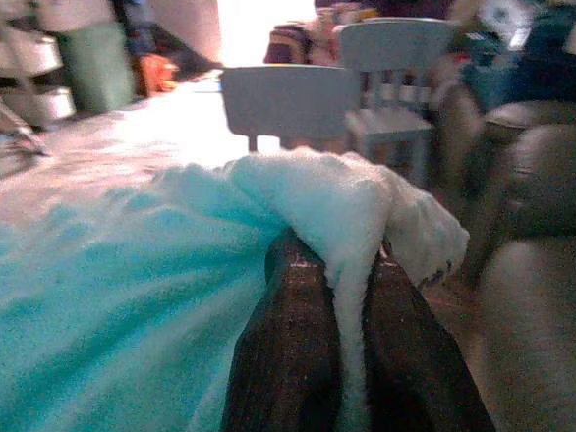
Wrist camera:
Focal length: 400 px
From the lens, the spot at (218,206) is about 11.4 cm away.
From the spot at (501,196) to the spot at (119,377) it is 107.7 cm.
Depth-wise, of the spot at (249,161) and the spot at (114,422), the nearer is the spot at (114,422).
